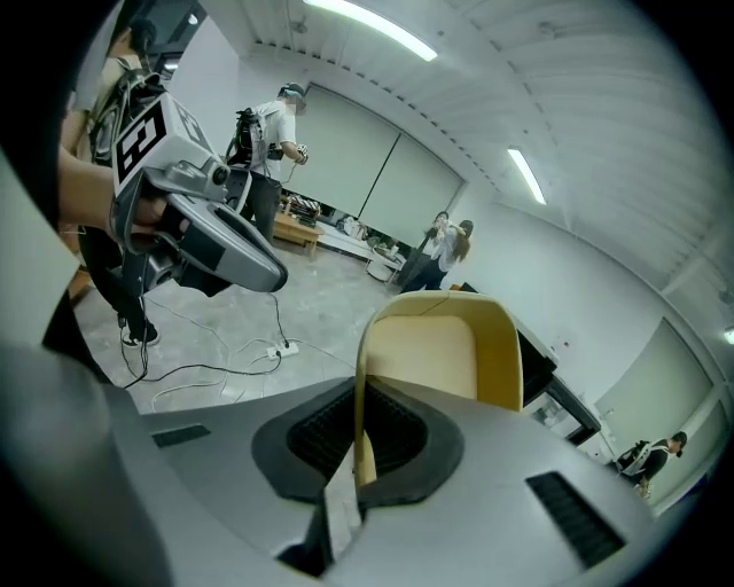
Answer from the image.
Has the surface at column 381, row 133 got more than 1.1 metres of space between it and the camera?
Yes.

Has the surface at column 336, row 313 got more than 3 metres of space between it and the camera?
No.

Has the surface at column 317, row 167 got more than 6 metres of space between it and the camera?
No.

Has the surface at column 357, row 218 got more than 6.3 metres of space between it and the camera?
No.

